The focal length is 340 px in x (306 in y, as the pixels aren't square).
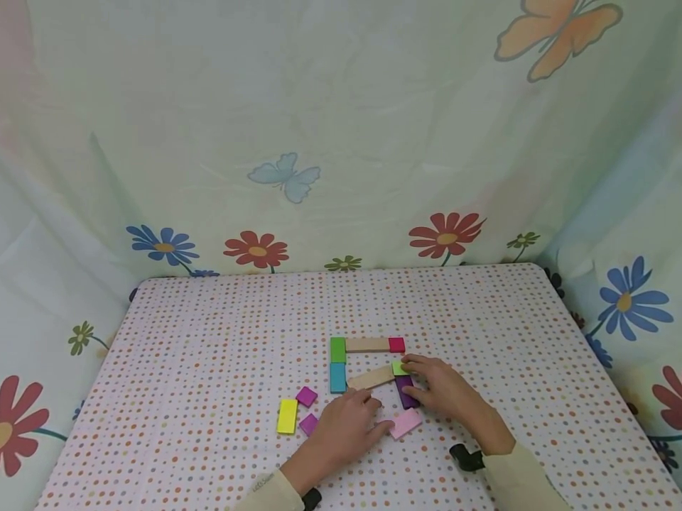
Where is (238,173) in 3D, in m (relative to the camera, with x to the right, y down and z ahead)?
(-0.180, -0.159, 0.579)

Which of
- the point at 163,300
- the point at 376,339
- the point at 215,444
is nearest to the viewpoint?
the point at 215,444

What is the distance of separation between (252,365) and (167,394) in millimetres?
175

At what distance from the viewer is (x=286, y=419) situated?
60.5cm

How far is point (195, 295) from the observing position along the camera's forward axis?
82.3 cm

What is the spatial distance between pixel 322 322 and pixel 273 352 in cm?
12.8

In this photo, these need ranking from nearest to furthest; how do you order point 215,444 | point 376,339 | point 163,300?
point 215,444 → point 376,339 → point 163,300

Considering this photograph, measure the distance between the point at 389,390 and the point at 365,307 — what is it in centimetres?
20.8

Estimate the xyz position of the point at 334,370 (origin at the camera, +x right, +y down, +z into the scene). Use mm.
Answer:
(-14, 253, 664)

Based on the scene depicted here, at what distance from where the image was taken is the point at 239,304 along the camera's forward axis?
0.804 metres

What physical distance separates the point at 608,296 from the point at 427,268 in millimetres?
351

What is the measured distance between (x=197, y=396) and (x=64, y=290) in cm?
34.6

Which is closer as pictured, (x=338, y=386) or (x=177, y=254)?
(x=338, y=386)

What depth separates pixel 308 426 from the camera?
0.601 metres

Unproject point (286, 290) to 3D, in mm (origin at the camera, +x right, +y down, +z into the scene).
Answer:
(-136, 97, 827)

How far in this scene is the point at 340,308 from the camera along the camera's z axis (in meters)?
0.786

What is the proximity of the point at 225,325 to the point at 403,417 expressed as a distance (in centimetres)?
43.1

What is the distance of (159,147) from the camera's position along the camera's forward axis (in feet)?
1.739

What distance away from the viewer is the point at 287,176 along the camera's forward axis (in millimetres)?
590

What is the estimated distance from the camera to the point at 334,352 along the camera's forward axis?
690mm

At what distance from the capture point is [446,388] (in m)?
0.541

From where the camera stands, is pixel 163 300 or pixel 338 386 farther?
pixel 163 300

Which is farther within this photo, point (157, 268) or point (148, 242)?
point (157, 268)
